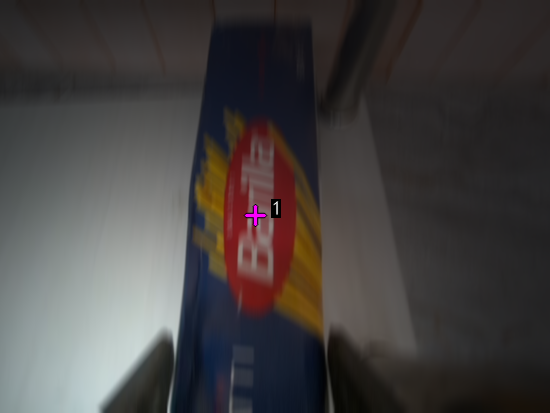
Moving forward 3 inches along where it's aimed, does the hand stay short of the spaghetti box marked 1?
no
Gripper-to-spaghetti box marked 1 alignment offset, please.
right by 0.2 inches and up by 1.3 inches
